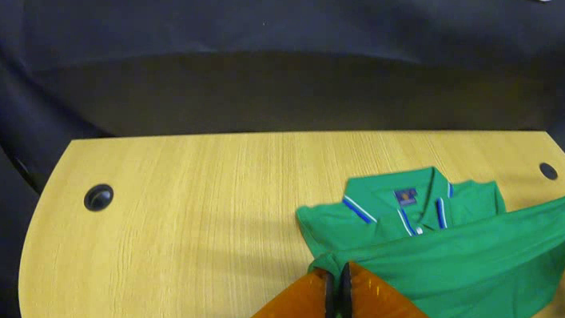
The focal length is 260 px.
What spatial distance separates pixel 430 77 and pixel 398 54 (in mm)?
73

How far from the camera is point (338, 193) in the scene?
14.38 inches

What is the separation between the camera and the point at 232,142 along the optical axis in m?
0.45

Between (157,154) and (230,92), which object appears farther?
(157,154)

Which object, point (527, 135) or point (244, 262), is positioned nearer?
point (244, 262)

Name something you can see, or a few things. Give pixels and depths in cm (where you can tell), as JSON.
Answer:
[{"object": "worktop", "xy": [176, 231], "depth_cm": 33.9}, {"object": "collar", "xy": [411, 207], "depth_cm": 32.6}, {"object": "green shirt", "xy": [471, 263]}]

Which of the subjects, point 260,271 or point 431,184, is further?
point 431,184

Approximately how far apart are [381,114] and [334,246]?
0.809 feet

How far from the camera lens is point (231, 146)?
1.469 ft

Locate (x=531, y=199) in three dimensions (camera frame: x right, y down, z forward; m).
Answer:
(0.446, 0.081, 0.295)

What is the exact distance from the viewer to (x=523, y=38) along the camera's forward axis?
0.22 m

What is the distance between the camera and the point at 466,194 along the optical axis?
31.6cm

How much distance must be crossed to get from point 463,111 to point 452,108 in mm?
30

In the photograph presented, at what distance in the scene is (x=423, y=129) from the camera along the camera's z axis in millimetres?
417

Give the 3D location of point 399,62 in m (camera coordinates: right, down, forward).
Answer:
(0.153, -0.155, 0.304)

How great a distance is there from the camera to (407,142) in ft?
1.40

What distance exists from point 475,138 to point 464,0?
0.33 metres

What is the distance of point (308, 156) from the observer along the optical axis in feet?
1.38
